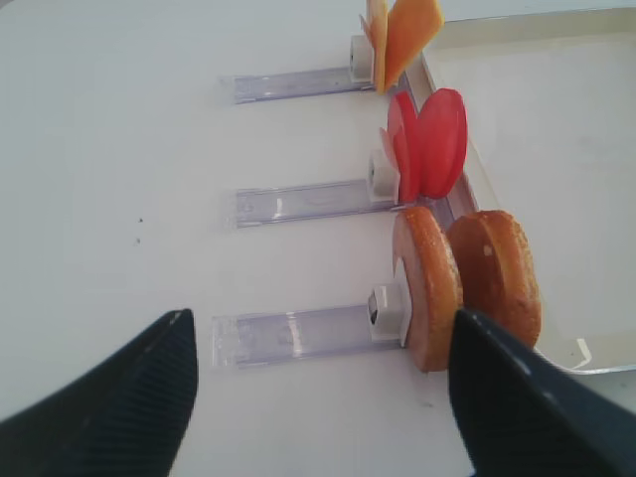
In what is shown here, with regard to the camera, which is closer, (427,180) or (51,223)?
(427,180)

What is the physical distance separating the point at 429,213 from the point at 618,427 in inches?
8.18

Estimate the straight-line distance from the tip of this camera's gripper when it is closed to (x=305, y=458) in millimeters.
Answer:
200

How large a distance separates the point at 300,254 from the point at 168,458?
0.268 m

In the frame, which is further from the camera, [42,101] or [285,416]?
[42,101]

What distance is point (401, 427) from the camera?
0.294 metres

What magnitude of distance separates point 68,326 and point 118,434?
303mm

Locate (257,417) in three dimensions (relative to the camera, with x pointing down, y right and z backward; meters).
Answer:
(0.123, -0.038, -0.300)

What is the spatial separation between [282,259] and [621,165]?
291mm

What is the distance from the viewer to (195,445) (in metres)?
0.292

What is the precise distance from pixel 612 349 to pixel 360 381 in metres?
0.166

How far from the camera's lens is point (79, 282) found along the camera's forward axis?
362 millimetres

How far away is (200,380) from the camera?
315 mm

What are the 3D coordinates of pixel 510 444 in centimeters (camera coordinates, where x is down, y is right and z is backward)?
(4.1, 3.4, -8.7)

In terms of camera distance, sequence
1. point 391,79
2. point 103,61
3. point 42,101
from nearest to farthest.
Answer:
point 391,79, point 42,101, point 103,61

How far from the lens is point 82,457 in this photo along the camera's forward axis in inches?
2.62

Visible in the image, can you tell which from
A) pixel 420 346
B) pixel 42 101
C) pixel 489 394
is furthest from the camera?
pixel 42 101

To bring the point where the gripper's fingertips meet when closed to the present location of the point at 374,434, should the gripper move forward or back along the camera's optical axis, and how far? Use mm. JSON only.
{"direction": "forward", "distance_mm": 171}

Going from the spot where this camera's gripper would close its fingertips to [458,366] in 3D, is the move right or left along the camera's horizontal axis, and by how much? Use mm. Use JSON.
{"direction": "right", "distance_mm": 31}

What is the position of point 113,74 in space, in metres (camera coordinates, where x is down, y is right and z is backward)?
(-0.149, -0.214, -0.511)

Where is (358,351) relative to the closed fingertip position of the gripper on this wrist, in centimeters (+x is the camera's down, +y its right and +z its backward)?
(6.1, 2.5, -20.0)

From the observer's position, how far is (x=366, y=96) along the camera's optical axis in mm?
475

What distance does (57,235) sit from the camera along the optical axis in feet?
1.275

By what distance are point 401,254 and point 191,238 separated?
0.574ft

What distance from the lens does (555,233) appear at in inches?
14.66

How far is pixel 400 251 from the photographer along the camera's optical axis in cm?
29.3

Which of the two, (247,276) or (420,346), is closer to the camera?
(420,346)
